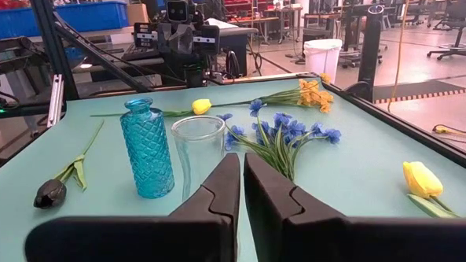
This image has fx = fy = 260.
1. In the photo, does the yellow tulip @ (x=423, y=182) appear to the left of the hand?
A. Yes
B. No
B
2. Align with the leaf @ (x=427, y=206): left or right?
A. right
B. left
A
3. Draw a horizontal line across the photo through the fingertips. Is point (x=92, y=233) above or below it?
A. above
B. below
B
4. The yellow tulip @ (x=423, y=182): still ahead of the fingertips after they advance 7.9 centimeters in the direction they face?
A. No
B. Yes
B
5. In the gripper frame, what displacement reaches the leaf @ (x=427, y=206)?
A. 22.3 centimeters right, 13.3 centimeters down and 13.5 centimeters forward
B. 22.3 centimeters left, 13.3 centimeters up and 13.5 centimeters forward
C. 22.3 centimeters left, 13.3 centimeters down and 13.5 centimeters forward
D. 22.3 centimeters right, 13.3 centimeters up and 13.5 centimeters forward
A
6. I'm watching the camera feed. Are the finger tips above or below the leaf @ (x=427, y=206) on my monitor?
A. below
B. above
B
